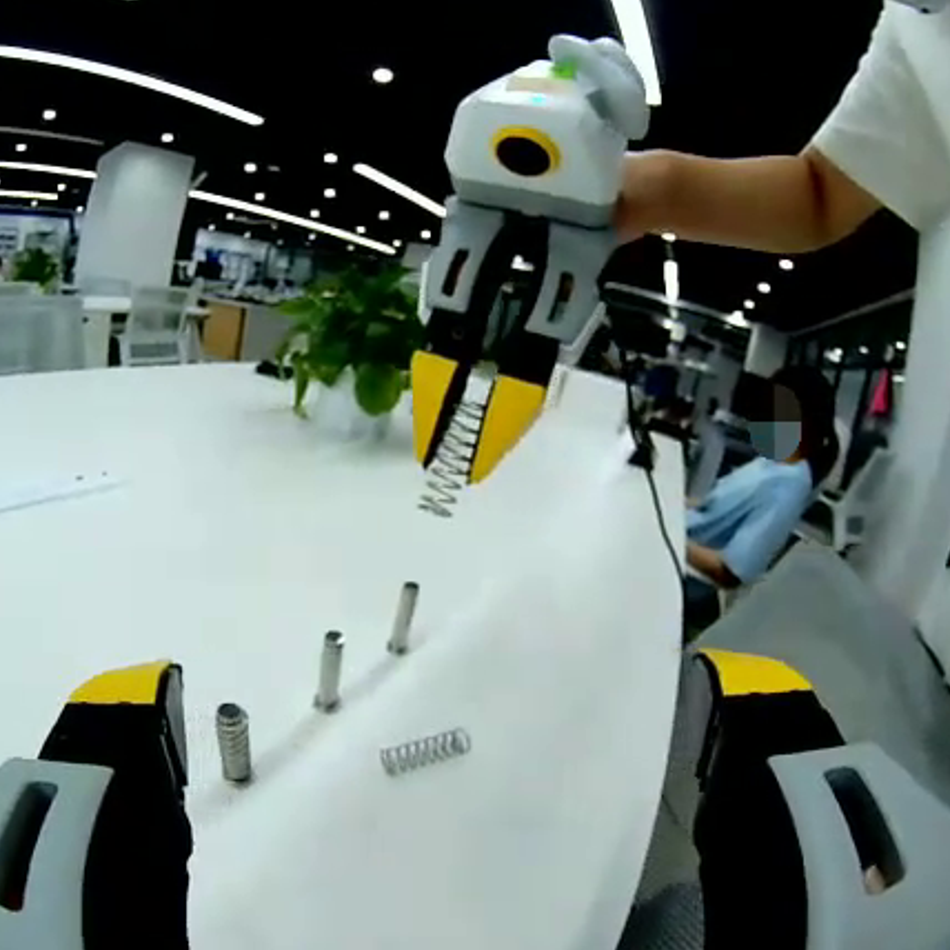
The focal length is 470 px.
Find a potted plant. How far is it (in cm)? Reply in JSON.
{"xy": [356, 334], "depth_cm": 72.2}
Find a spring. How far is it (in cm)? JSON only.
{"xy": [449, 744], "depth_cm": 24.4}
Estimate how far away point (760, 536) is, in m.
0.841
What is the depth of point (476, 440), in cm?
20.2
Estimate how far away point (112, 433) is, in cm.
57.1
